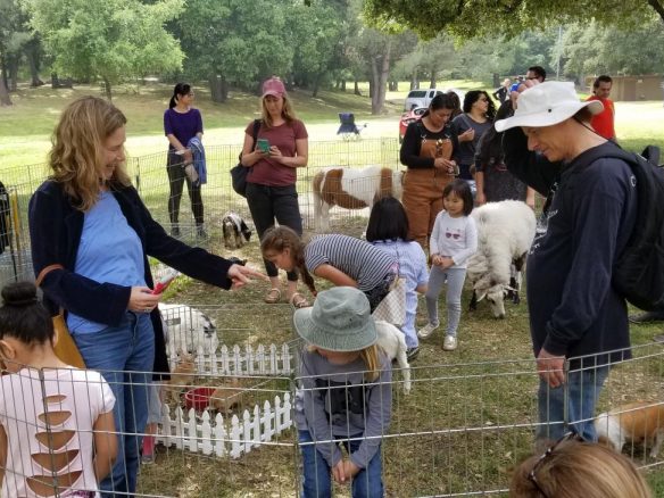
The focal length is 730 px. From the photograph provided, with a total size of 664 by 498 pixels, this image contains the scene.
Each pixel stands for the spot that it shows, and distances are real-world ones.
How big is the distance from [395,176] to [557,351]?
7589mm

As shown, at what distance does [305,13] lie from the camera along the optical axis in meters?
48.9

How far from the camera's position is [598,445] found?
170 centimetres

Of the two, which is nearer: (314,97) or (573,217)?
(573,217)

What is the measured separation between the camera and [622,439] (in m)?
3.28

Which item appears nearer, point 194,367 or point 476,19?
point 194,367

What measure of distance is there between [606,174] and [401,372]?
282 cm

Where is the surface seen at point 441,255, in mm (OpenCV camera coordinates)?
(898, 51, 6051)

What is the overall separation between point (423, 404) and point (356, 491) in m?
1.80

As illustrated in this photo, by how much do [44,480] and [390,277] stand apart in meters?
2.65

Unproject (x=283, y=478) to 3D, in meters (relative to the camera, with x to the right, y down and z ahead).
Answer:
(-0.27, 1.28, 4.07)

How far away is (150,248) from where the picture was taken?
3390 millimetres

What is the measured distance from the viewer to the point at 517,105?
9.49 ft

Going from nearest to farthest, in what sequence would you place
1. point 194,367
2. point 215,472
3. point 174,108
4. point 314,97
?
point 215,472, point 194,367, point 174,108, point 314,97

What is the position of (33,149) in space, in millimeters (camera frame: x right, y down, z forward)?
(-9814, -3273, 23497)

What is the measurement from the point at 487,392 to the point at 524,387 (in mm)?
275

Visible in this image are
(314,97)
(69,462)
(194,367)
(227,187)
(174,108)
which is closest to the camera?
(69,462)

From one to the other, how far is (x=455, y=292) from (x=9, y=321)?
4.07 meters

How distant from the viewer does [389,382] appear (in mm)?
2552

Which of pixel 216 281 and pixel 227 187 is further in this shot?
pixel 227 187

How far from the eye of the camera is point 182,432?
419cm

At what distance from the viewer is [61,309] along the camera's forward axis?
3.02m

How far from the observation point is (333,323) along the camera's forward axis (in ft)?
9.72
